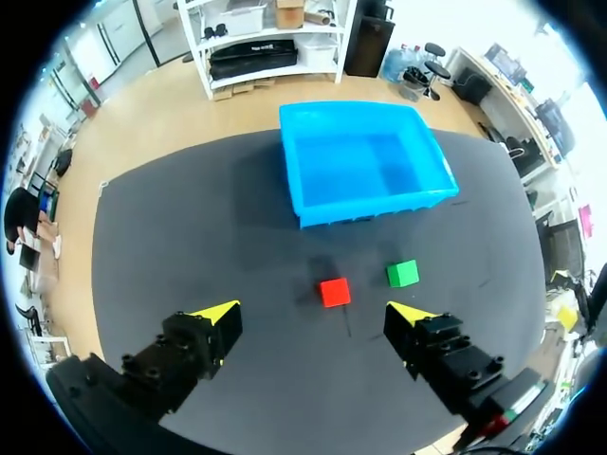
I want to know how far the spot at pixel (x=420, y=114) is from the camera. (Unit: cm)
138.8 centimeters

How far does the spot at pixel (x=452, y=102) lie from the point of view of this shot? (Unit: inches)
60.9 inches

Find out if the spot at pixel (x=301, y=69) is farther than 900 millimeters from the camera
Yes

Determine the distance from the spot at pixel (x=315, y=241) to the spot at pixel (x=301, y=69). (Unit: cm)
165.2 centimeters

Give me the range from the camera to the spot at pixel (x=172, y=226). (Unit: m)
0.246 meters

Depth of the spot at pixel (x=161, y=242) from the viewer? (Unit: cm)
23.7 centimeters

